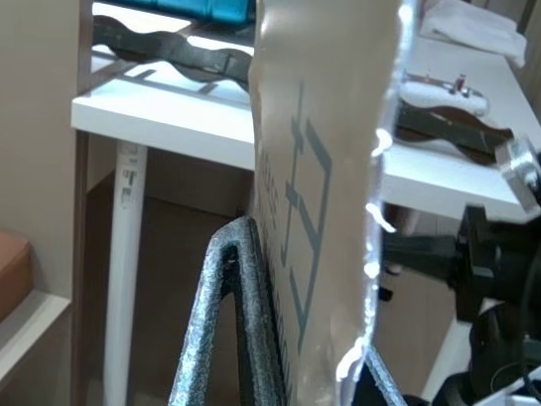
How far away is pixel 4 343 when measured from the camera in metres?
0.769

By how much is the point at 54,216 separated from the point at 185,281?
900mm

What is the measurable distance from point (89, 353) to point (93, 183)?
1.124 feet

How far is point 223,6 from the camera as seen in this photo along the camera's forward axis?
3.742ft

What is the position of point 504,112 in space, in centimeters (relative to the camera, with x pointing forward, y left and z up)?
(102.8, -34.9, 13.3)

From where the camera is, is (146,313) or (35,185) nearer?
(35,185)

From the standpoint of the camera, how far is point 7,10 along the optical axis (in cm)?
73.4

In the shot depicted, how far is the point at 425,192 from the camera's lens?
0.717 meters

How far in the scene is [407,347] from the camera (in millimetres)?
1634

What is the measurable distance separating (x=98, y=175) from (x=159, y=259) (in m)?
0.931

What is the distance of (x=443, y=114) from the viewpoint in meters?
0.795

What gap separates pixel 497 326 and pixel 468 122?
1.128 feet

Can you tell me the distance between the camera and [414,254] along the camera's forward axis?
52.0cm

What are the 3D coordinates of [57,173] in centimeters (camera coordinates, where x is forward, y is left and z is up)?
(80.5, 27.1, 3.8)

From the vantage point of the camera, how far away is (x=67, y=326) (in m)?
0.900

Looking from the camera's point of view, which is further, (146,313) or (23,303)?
(146,313)

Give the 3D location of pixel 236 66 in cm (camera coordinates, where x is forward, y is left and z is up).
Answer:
(83.2, 4.4, 17.0)

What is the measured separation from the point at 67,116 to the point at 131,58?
0.433 feet

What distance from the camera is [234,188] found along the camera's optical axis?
2041 millimetres

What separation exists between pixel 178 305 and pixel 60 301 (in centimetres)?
75.0
